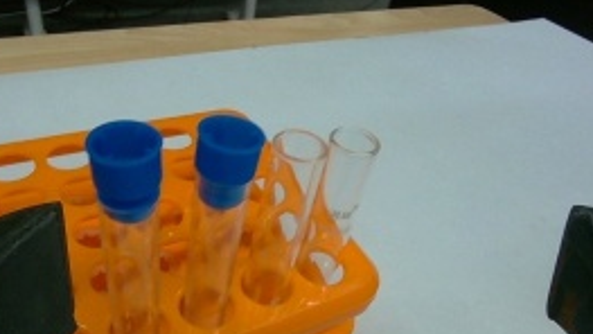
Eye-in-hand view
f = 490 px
1. With the gripper opened to 2.7 cm, will the blue cap @ 122,143 fit between the fingers?
Yes.
2. What's your best estimate of how long the blue cap @ 122,143 is? Report lengths in cm. A rough figure will do.
2 cm.
